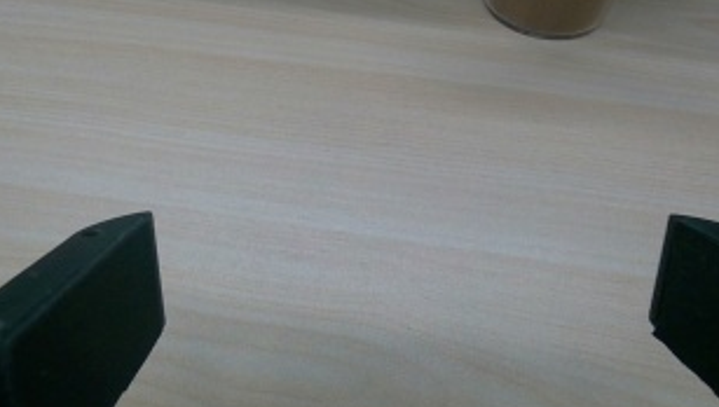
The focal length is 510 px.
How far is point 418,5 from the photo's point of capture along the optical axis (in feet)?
0.82

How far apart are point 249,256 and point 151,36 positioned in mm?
129

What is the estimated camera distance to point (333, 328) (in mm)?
154

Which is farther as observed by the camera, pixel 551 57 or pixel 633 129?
pixel 551 57

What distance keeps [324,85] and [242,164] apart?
5.3 centimetres

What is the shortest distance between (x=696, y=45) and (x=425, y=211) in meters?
0.17

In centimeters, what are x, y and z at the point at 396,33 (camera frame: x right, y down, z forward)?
(1.8, -8.0, 23.7)

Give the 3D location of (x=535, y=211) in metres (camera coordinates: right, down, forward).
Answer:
(0.062, 0.003, 0.181)

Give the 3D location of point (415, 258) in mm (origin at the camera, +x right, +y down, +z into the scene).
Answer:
(18, 18, 168)

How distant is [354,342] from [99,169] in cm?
11.4

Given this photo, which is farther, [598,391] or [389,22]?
[389,22]

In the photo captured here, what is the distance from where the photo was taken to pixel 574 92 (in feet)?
0.71

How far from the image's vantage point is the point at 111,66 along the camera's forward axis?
0.22 metres

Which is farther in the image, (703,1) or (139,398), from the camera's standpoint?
(703,1)

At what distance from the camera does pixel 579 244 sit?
17.3cm

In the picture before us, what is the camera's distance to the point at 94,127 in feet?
0.65

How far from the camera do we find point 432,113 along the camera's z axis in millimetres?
208

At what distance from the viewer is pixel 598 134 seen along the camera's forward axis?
0.667ft

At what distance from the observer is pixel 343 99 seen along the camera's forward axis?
211mm

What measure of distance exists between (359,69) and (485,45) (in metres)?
0.06

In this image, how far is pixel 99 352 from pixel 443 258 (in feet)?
0.39

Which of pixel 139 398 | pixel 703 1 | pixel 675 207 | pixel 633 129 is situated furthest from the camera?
pixel 703 1

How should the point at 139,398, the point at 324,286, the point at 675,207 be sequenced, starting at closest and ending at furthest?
the point at 139,398 → the point at 324,286 → the point at 675,207
